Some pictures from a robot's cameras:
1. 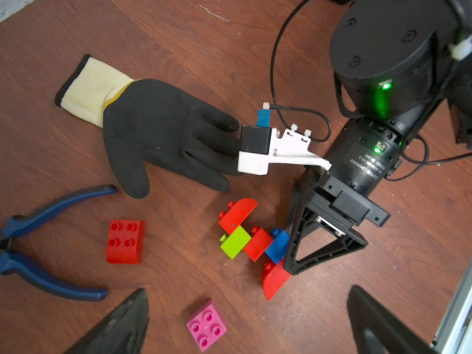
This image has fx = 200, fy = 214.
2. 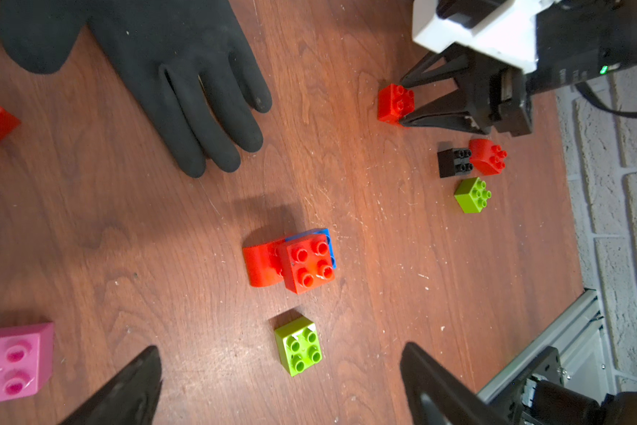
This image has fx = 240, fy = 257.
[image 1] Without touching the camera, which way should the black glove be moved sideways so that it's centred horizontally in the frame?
Right

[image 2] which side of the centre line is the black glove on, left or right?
Left

